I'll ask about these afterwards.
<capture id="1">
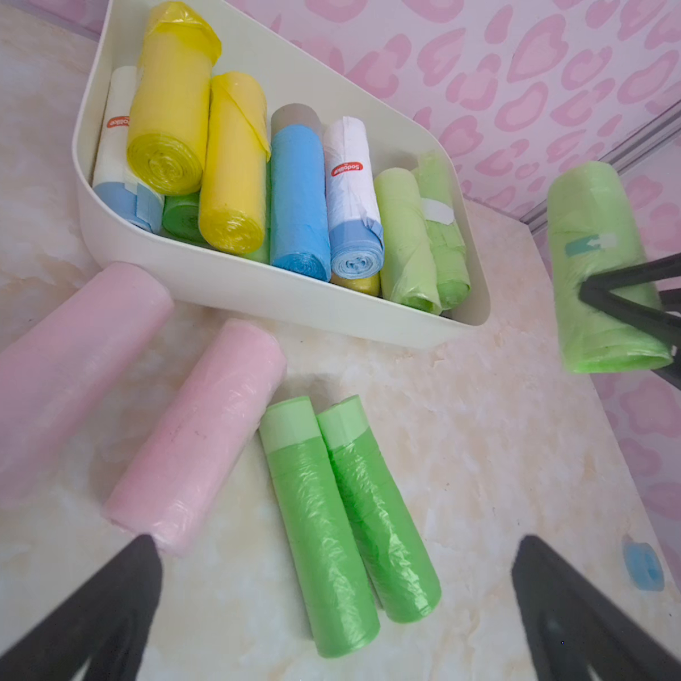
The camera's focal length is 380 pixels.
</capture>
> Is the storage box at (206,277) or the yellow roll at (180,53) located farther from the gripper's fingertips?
The yellow roll
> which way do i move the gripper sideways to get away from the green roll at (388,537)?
Left
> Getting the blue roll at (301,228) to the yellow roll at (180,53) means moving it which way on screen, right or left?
Left
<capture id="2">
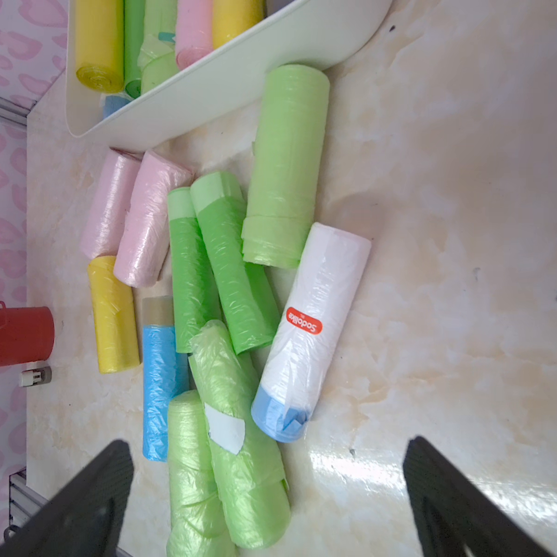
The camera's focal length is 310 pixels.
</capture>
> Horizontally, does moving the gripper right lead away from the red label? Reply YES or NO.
NO
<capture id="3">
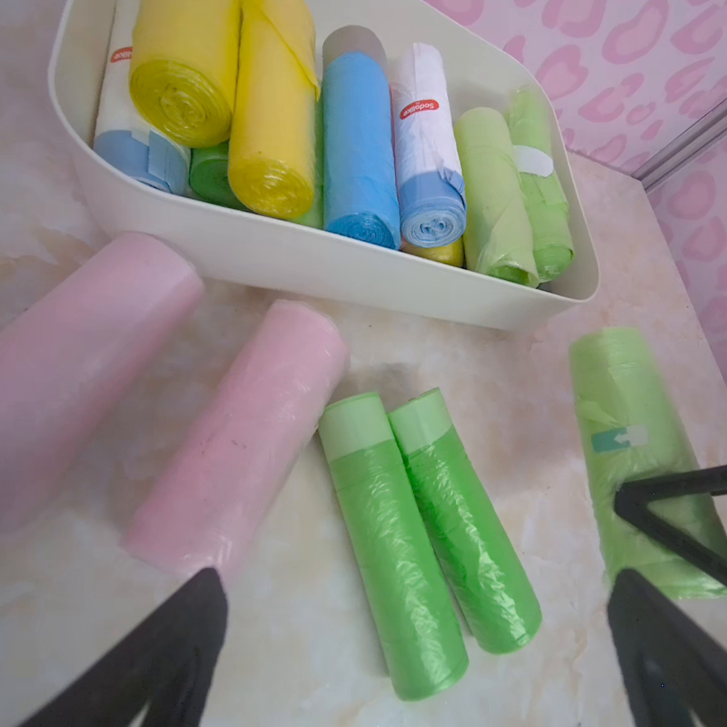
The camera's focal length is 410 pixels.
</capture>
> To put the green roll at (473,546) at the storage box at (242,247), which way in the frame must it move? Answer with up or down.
Up
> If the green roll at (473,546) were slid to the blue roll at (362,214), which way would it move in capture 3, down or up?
Up
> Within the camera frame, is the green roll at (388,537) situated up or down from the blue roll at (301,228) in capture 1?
Down
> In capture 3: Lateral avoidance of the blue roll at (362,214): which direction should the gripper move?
Right
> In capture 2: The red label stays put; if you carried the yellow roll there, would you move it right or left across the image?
Right
